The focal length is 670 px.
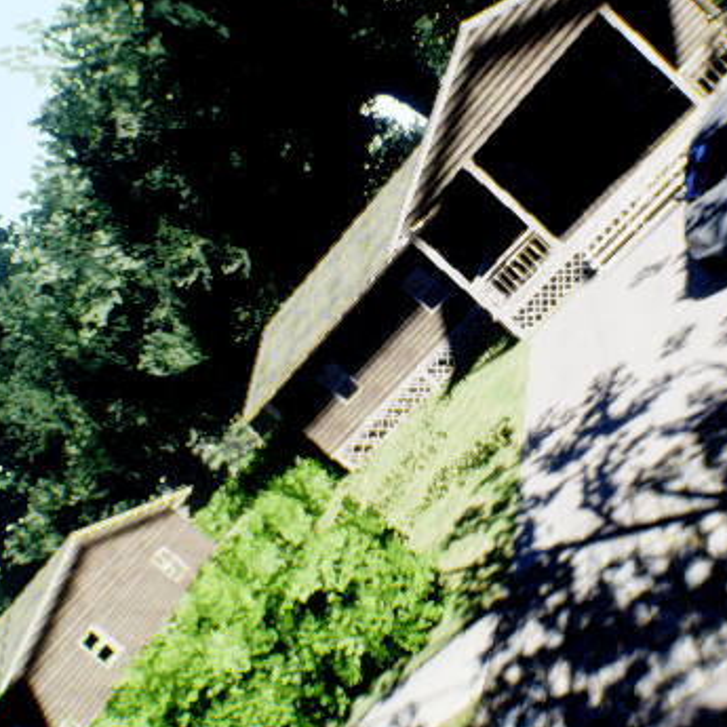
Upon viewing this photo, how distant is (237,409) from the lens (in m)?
70.5

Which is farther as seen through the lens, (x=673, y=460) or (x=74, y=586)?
(x=74, y=586)

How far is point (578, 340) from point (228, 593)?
13111mm

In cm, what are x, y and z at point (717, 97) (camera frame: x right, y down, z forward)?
(866, -648, 1491)

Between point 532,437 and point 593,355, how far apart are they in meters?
2.01

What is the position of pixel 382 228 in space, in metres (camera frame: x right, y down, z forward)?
(0.78, -5.11, 24.90)

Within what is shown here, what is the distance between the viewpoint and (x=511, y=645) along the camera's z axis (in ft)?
26.0

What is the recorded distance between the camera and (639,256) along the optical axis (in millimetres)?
14618

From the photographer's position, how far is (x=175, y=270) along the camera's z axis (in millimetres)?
37680

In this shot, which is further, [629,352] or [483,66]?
[483,66]

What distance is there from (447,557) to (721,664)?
22.7 ft

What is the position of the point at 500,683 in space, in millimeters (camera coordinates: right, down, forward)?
(1521, 3395, 7601)

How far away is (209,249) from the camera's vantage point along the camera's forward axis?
3833 centimetres

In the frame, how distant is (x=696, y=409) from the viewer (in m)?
7.92

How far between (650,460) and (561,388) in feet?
15.8

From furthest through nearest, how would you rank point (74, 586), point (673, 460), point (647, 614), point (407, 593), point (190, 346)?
point (190, 346)
point (74, 586)
point (407, 593)
point (673, 460)
point (647, 614)

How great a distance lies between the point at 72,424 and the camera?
2580 inches

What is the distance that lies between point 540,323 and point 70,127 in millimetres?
28656

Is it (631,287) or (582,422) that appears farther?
(631,287)

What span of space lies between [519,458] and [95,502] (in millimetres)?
59222

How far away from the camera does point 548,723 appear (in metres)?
6.46

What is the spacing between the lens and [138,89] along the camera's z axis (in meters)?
36.1

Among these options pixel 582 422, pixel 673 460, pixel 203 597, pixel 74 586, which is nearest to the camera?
pixel 673 460
